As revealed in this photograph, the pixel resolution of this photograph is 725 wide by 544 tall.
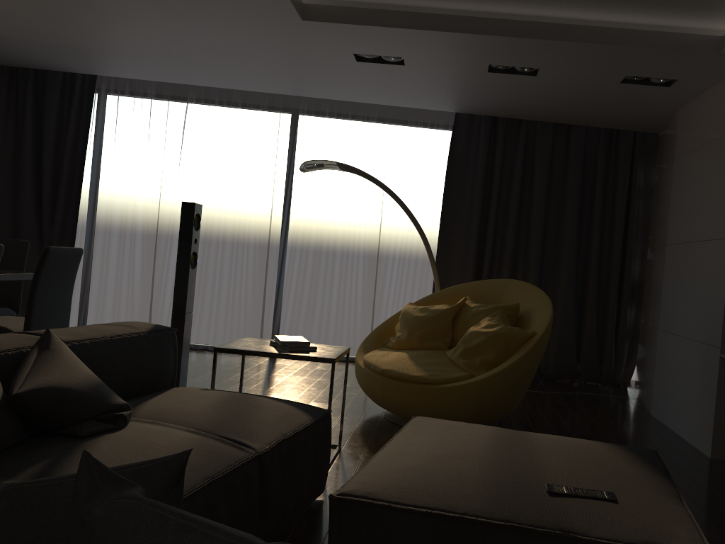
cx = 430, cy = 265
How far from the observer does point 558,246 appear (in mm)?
6100

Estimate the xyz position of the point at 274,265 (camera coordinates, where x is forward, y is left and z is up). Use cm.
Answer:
(627, 158, 1)

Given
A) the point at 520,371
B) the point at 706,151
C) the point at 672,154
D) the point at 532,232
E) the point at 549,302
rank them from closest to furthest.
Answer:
1. the point at 520,371
2. the point at 549,302
3. the point at 706,151
4. the point at 672,154
5. the point at 532,232

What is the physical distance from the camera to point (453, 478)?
1897 millimetres

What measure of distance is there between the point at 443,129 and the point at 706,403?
3.64 meters

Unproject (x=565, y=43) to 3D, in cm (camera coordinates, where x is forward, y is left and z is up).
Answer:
(387, -84, 138)

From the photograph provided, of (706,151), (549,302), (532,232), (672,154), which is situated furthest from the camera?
(532,232)

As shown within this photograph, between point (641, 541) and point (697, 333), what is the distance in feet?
9.78

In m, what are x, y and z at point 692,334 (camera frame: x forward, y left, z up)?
(4.38, -1.84, -0.48)

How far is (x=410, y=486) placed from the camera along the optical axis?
6.04 feet

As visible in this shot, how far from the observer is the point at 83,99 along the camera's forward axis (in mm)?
5963

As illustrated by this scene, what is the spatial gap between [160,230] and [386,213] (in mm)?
2235

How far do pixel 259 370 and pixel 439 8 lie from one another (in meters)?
3.35

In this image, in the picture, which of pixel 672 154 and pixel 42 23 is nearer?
pixel 42 23

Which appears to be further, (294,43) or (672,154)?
(672,154)

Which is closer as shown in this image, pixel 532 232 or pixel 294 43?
pixel 294 43

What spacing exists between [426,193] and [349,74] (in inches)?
66.4

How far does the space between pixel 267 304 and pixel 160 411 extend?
4.04 metres

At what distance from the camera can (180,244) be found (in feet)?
10.7

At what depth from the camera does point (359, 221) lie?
6252 millimetres

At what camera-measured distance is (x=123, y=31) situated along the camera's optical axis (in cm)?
440

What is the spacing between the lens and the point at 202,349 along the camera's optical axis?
625cm

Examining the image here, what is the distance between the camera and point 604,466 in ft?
6.96
